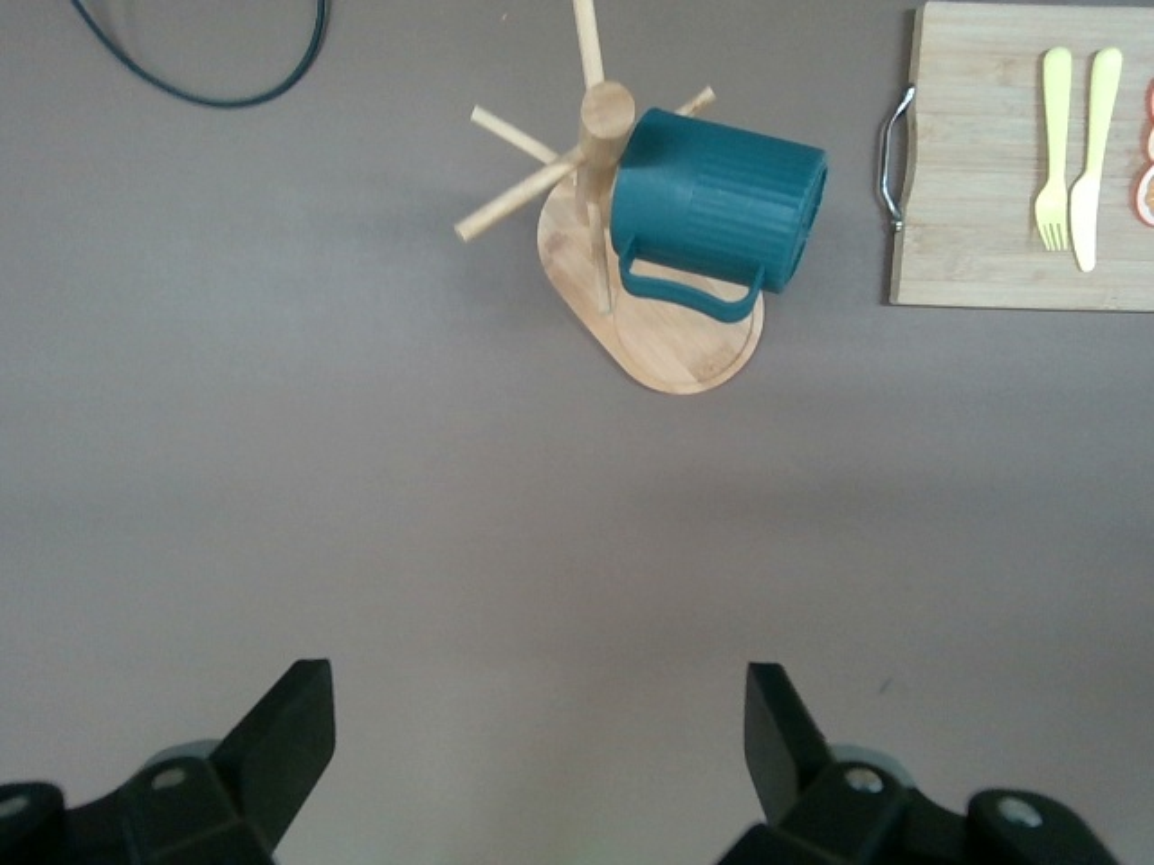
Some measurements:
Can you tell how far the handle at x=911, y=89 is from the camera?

0.570 meters

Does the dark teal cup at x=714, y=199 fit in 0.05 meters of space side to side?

No

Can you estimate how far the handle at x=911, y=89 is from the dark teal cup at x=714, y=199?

0.355 meters

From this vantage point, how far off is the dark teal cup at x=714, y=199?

0.339 meters

